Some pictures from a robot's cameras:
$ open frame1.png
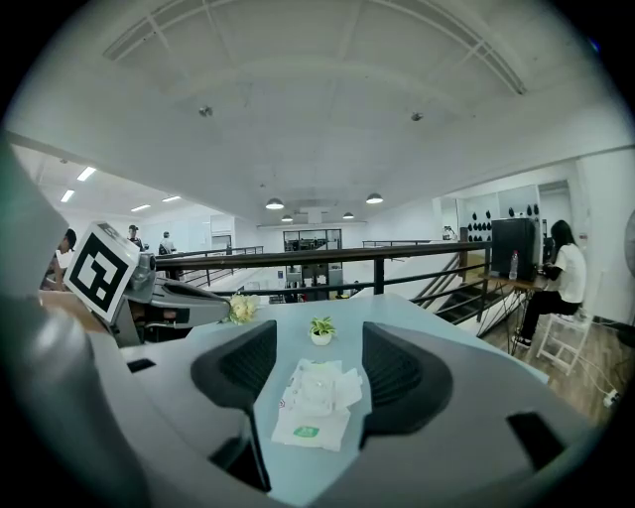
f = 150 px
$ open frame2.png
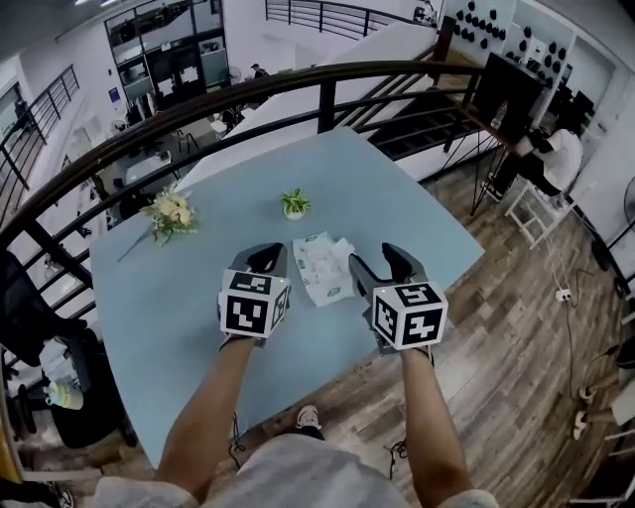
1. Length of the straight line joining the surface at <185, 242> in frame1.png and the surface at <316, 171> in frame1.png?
5.1 meters
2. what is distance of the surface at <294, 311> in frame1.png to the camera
0.7 meters
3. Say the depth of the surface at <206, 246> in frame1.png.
4.7 meters
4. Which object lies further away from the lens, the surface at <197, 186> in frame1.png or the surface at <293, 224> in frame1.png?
the surface at <293, 224> in frame1.png
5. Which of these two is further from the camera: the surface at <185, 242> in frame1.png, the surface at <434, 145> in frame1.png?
the surface at <185, 242> in frame1.png
